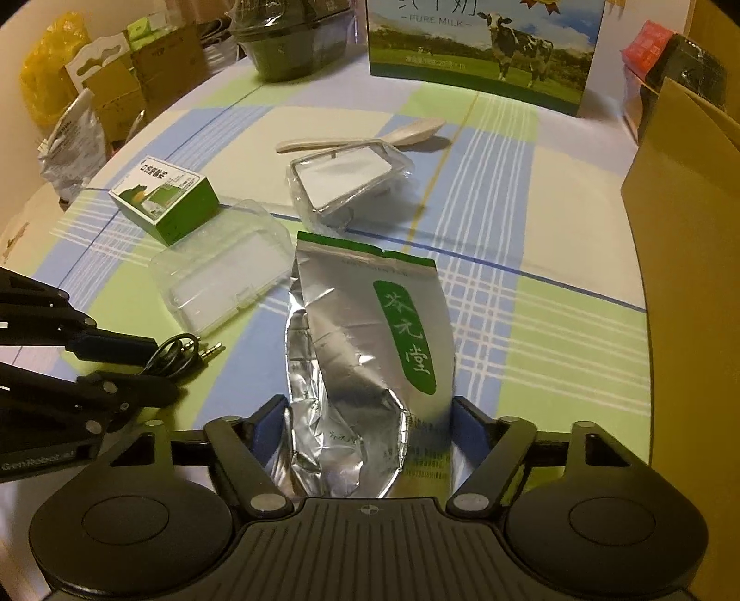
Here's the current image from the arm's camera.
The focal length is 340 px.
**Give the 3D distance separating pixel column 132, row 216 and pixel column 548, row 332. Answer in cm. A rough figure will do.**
About 33 cm

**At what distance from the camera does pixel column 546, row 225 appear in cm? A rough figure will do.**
About 22 cm

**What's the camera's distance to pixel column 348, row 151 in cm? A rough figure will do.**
About 23 cm

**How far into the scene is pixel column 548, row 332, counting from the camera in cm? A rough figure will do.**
About 18 cm

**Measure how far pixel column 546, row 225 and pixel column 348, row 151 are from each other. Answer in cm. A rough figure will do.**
About 15 cm

